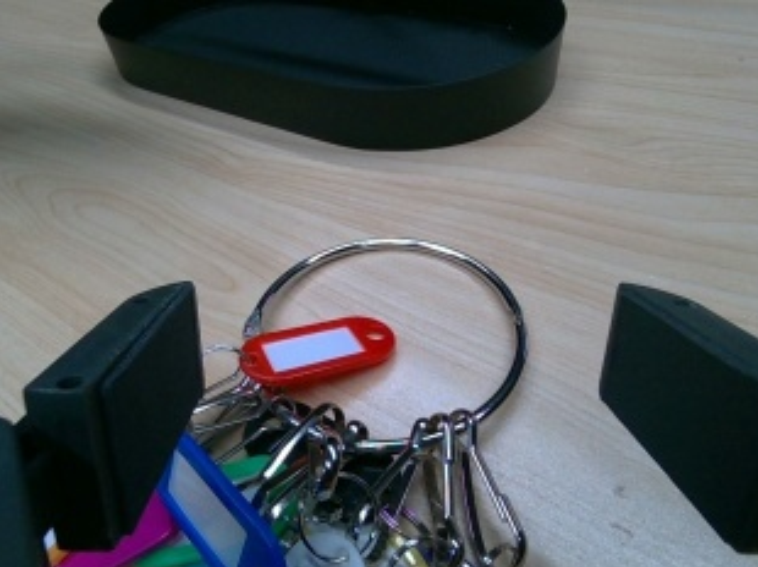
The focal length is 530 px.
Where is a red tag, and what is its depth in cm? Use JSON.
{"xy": [299, 355], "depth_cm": 15.2}
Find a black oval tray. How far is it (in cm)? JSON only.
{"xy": [399, 74], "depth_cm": 29.0}
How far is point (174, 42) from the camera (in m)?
0.358
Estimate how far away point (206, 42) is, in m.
0.349
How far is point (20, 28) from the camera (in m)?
0.411
